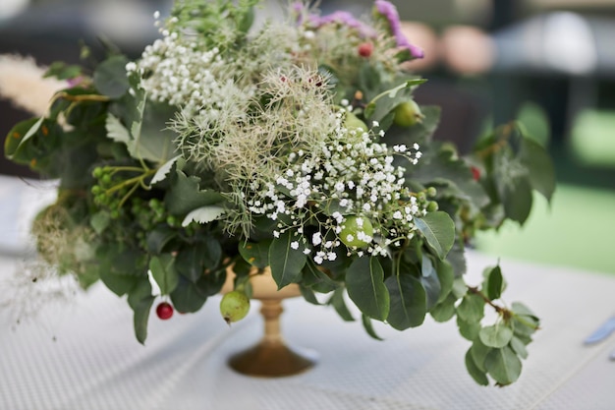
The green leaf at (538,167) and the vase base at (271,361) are 0.4 m apart.
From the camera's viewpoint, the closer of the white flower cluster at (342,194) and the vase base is the white flower cluster.
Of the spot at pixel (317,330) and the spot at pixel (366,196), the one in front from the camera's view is the spot at pixel (366,196).
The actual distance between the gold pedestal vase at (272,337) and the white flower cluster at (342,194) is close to 0.3 m.
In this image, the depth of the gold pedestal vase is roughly 1.4 m.
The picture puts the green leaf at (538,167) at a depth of 1.4 m.
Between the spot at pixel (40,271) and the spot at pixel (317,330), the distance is 0.4 m.
